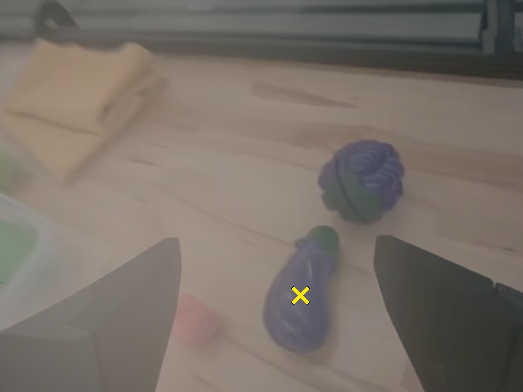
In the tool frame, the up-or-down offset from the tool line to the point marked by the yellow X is 0.066 m down.
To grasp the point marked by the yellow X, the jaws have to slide right.
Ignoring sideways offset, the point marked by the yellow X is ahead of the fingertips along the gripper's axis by 0.068 m.
